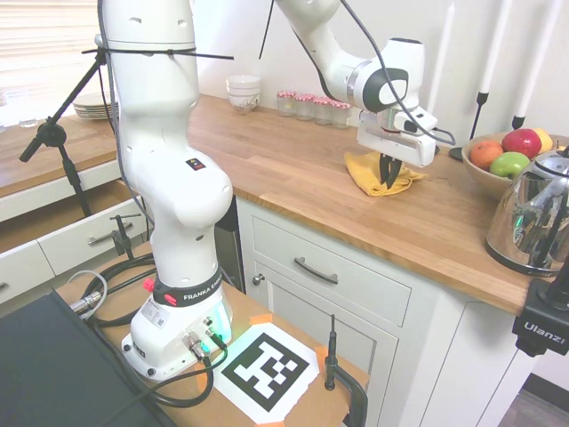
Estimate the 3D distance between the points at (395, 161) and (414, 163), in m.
0.058
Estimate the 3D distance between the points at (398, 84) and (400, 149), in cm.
16.9
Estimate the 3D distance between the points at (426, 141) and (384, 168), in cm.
14.4
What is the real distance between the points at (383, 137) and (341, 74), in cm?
19.5
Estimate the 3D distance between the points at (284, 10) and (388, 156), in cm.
43.0
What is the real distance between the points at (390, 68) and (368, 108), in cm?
8.1
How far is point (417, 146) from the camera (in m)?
0.765
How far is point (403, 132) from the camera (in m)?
0.768
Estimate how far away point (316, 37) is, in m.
0.667
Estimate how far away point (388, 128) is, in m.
0.778
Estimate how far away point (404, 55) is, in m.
0.681
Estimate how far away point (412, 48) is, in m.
0.679
